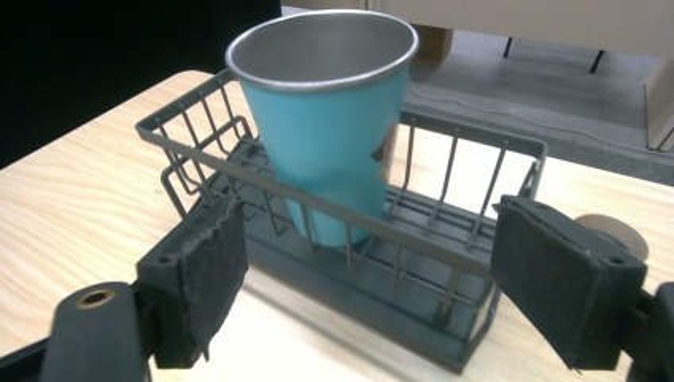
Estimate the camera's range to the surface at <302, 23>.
approximately 0.192 meters
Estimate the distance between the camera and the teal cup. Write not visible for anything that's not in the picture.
approximately 0.142 meters
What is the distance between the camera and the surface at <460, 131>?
approximately 0.206 meters
